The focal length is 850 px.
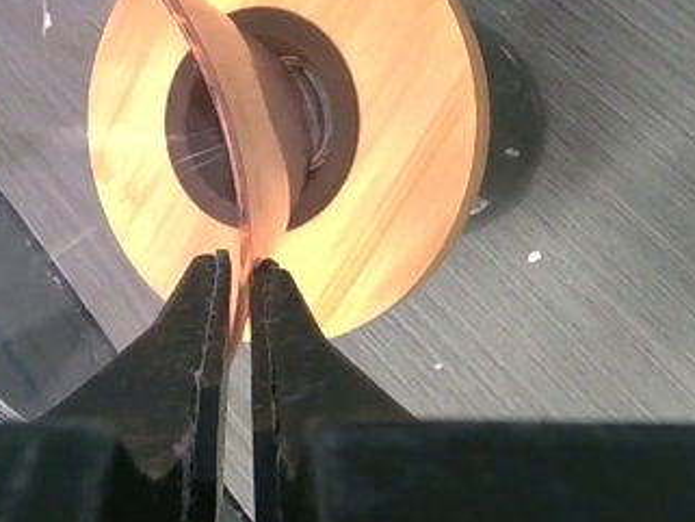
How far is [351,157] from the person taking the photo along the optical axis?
21.1 cm

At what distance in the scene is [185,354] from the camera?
0.327ft

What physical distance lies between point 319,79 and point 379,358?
18.6 cm

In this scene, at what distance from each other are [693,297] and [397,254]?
15.5cm

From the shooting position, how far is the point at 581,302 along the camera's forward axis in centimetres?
33.5

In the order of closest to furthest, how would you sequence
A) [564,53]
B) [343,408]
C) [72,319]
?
[343,408] < [72,319] < [564,53]

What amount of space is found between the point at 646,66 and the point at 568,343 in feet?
0.353

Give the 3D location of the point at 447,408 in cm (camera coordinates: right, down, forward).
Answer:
(4.0, 6.0, 36.6)

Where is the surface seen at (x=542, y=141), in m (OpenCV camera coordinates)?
(0.074, -0.046, 0.332)

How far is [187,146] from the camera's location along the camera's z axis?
0.749 ft

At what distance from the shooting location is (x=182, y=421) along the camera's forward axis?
0.080 metres

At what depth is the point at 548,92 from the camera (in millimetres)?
328

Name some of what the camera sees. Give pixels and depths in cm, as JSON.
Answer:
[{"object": "collar", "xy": [405, 74], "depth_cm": 20.2}]

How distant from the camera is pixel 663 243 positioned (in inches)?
12.59

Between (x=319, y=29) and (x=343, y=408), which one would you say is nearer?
(x=343, y=408)

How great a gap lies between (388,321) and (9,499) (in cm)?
34.0

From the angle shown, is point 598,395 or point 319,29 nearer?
point 319,29

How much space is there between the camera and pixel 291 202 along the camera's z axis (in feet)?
0.690
